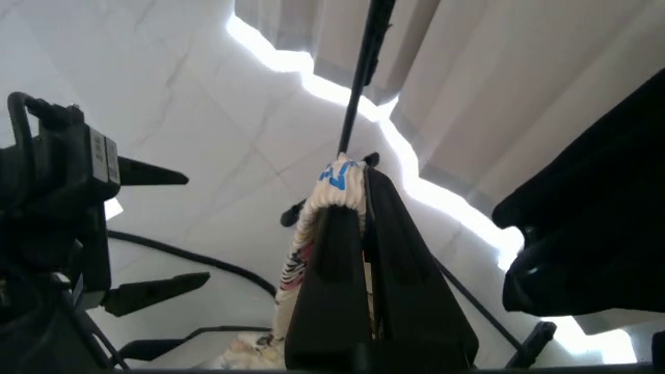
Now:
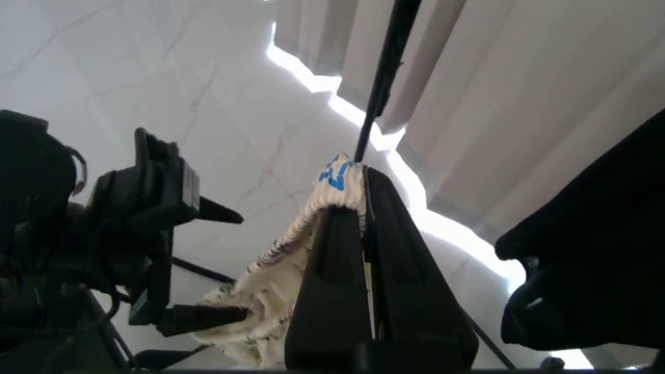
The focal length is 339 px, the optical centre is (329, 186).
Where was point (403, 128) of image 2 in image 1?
[396, 97]
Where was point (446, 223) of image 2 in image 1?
[438, 194]
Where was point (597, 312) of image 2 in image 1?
[599, 278]
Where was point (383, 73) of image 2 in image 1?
[371, 36]
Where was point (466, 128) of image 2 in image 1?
[456, 95]
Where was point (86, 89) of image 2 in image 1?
[50, 68]
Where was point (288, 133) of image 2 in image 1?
[272, 108]
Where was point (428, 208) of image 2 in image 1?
[420, 176]
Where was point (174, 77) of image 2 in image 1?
[146, 52]
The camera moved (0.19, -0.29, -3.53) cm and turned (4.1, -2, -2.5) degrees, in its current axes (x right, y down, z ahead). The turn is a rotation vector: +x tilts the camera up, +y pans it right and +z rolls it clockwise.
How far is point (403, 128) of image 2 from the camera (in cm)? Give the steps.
Same point in image 1: (396, 97)
Lens distortion: small
With the camera's turn undone = (396, 97) rotated by (-4.1, 2, 2.5) degrees = (411, 125)
Disparity in x = 411 - 403 = 8 px, too small to triangulate
Depth by eye ≈ 126.9 cm
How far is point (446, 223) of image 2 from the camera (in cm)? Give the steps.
Same point in image 1: (438, 194)
Lens distortion: small
With the camera's turn undone = (438, 194) rotated by (-4.1, 2, 2.5) degrees = (451, 224)
Disparity in x = 451 - 446 = 5 px, too small to triangulate
Depth by eye ≈ 112.2 cm
